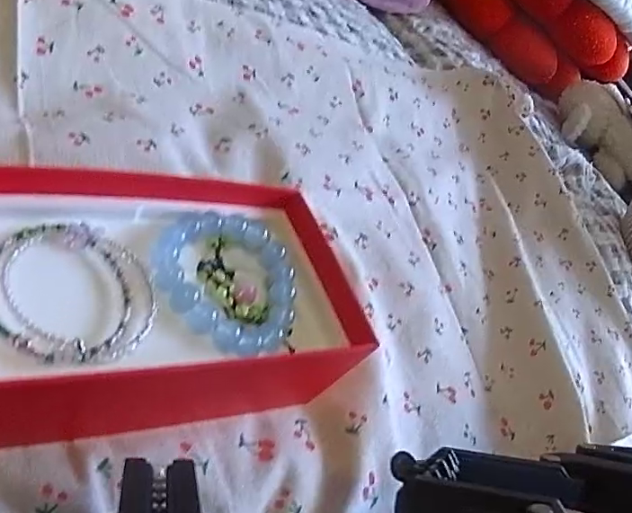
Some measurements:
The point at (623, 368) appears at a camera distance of 0.48 m.
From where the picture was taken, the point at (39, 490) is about 0.17 m away.
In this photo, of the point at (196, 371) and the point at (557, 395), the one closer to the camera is the point at (196, 371).
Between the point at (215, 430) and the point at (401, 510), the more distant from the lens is the point at (215, 430).
